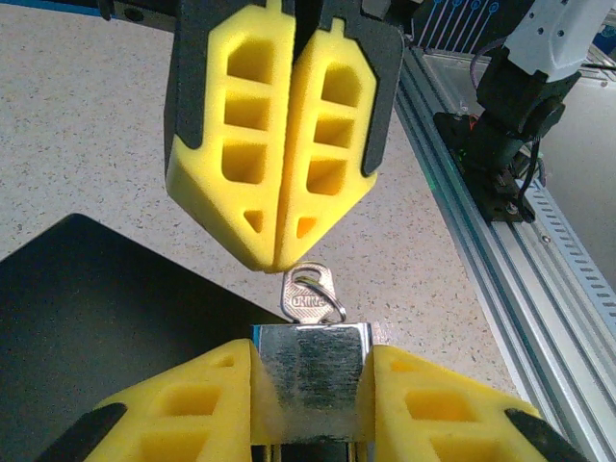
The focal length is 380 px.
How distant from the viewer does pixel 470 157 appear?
485mm

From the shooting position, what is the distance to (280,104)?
8.9cm

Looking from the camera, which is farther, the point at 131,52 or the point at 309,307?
the point at 131,52

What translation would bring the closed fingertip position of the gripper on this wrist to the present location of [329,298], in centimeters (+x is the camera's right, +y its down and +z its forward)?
(0.4, -1.6, 0.6)

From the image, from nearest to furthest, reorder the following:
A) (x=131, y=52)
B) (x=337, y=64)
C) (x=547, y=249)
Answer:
(x=337, y=64) < (x=547, y=249) < (x=131, y=52)

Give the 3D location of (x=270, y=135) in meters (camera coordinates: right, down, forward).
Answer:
(-0.009, -0.023, 0.089)

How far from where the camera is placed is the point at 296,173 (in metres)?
0.10

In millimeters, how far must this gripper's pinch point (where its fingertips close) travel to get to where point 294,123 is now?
62

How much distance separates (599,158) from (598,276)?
0.27 m

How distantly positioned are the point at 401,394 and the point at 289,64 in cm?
7.5

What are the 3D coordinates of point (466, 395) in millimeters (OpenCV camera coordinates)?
(29, 30, 68)

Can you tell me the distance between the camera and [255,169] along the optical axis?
95 mm

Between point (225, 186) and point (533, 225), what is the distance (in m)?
0.47

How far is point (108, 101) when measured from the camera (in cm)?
44.0

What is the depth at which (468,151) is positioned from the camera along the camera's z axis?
0.49 metres

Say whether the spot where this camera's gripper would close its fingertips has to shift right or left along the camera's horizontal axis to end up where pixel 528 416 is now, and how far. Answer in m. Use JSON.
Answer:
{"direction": "right", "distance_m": 0.035}

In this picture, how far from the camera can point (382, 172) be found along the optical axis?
45.8cm

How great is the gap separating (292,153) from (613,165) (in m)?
0.69

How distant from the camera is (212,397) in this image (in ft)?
0.23

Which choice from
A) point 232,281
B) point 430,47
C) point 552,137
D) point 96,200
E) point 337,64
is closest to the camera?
point 337,64

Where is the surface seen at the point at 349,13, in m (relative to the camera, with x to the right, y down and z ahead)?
(0.010, -0.054, 0.093)

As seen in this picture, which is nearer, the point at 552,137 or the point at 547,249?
the point at 547,249

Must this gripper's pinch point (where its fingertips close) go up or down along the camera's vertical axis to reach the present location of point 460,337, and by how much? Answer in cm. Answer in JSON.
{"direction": "down", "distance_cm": 6.3}

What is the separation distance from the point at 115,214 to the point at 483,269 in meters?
0.38

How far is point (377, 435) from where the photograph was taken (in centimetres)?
6.8

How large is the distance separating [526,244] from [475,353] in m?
0.17
